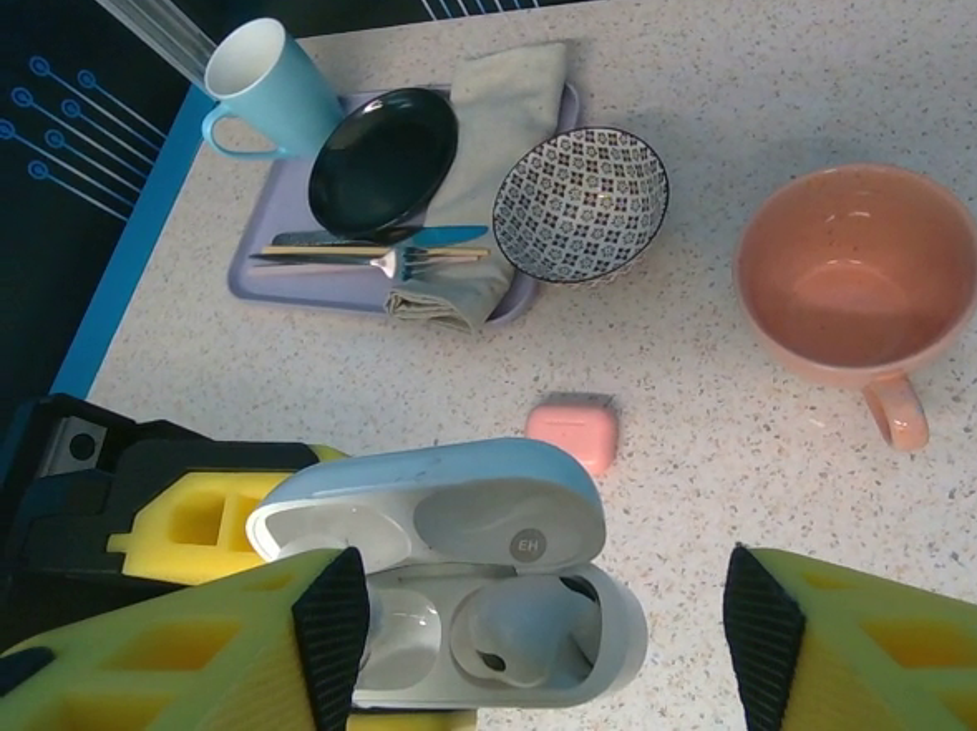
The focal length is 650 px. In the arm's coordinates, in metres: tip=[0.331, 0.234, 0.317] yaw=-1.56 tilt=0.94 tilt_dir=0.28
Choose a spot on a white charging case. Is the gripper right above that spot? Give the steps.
White charging case: at (443, 522)
Where the gripper would land: (575, 587)
Gap right in the picture ≈ -0.018 m
Gap up in the picture ≈ 0.009 m
Picture right, in the arm's axes = (cos(yaw), sin(yaw)) = (cos(-1.56), sin(-1.56)) = (0.011, -1.000)
Picture up, in the arm's axes = (-sin(yaw), cos(yaw)) = (1.000, 0.011)
Move = gap right · picture right + gap up · picture up = -0.018 · (0.011, -1.000) + 0.009 · (1.000, 0.011) = (0.009, 0.018) m
New position = tip + move = (0.331, 0.234) + (0.009, 0.018) = (0.340, 0.252) m
Length of the move = √(0.009² + 0.018²) = 0.02012 m
Lined up (within 0.02 m)? 0.02012 ≥ 0.02, so no
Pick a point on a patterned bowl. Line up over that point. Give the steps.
Patterned bowl: at (581, 208)
Where the gripper would land: (575, 587)
Gap right in the picture ≈ -0.070 m
Gap up in the picture ≈ 0.278 m
Picture right, in the arm's axes = (cos(yaw), sin(yaw)) = (cos(-1.56), sin(-1.56)) = (0.011, -1.000)
Picture up, in the arm's axes = (-sin(yaw), cos(yaw)) = (1.000, 0.011)
Move = gap right · picture right + gap up · picture up = -0.070 · (0.011, -1.000) + 0.278 · (1.000, 0.011) = (0.277, 0.073) m
New position = tip + move = (0.331, 0.234) + (0.277, 0.073) = (0.608, 0.307) m
Length of the move = √(0.277² + 0.073²) = 0.286 m
Lined up before moving (within 0.02 m)? 0.286 ≥ 0.02, so no
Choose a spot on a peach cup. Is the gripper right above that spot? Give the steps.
Peach cup: at (860, 266)
Where the gripper would land: (575, 587)
Gap right in the picture ≈ 0.100 m
Gap up in the picture ≈ 0.195 m
Picture right, in the arm's axes = (cos(yaw), sin(yaw)) = (cos(-1.56), sin(-1.56)) = (0.011, -1.000)
Picture up, in the arm's axes = (-sin(yaw), cos(yaw)) = (1.000, 0.011)
Move = gap right · picture right + gap up · picture up = 0.100 · (0.011, -1.000) + 0.195 · (1.000, 0.011) = (0.196, -0.098) m
New position = tip + move = (0.331, 0.234) + (0.196, -0.098) = (0.527, 0.136) m
Length of the move = √(0.196² + (-0.098)²) = 0.219 m
Lined up (within 0.02 m)? 0.219 ≥ 0.02, so no
